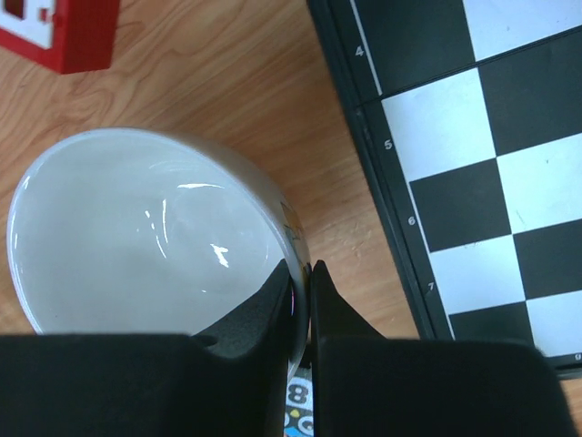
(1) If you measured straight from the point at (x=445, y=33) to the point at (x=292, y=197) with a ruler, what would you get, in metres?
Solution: 0.100
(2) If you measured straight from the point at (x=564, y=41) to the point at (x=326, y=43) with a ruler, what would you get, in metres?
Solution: 0.083
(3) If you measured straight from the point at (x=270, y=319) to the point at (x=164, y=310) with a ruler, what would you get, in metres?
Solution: 0.115
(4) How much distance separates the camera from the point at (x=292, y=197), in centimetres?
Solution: 19.8
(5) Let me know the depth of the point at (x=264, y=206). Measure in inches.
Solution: 4.8
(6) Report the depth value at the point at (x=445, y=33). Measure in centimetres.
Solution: 13.4
